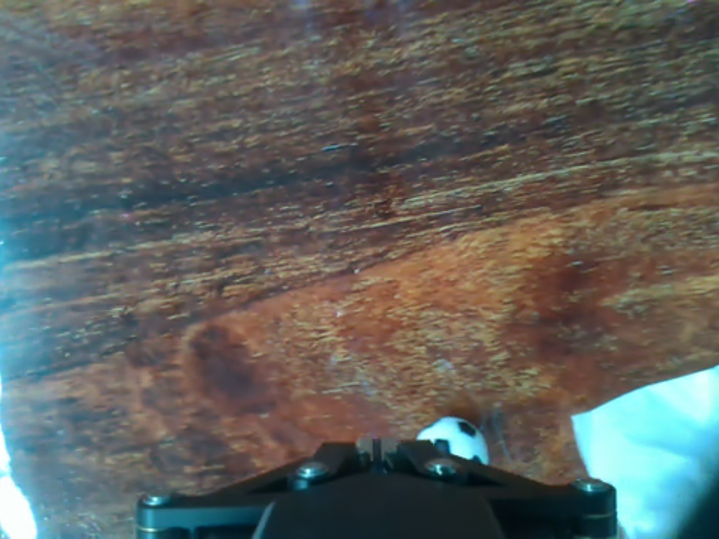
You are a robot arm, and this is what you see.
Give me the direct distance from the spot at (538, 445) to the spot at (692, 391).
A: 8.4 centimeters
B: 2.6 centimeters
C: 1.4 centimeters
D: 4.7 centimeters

A

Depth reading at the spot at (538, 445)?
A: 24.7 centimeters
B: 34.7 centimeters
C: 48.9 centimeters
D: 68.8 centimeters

B

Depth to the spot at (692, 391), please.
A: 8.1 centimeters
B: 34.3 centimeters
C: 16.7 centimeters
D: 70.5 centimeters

B

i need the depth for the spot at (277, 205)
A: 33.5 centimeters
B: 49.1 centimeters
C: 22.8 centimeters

A

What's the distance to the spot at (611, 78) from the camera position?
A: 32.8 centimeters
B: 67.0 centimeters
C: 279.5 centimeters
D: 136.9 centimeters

A

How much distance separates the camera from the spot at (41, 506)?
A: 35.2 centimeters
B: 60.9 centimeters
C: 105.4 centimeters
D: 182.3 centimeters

A

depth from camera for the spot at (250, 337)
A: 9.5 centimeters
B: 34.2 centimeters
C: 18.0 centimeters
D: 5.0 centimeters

B

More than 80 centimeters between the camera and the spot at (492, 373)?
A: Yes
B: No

B

